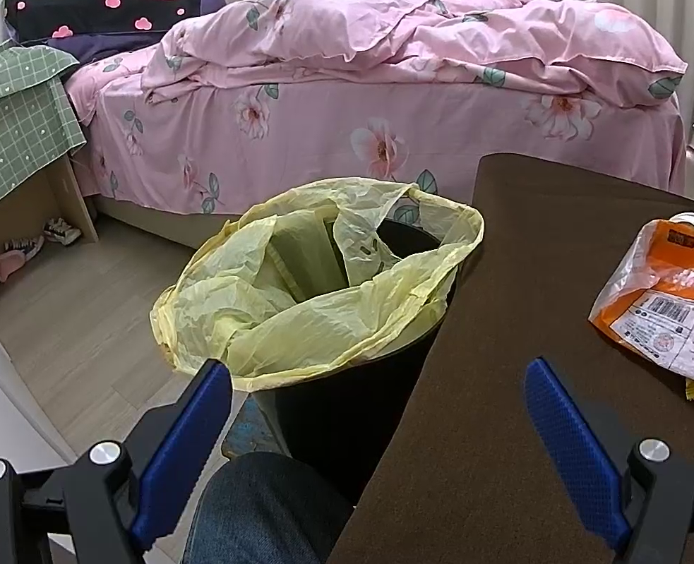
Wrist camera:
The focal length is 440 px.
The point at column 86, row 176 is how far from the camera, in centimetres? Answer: 143.4 centimeters
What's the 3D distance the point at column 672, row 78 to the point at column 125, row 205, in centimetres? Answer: 157.4 centimeters
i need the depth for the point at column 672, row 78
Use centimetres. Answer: 37.2 centimeters
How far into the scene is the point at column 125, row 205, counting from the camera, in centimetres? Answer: 139.8 centimeters
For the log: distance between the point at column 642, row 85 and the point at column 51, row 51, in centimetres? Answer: 164.5 centimeters
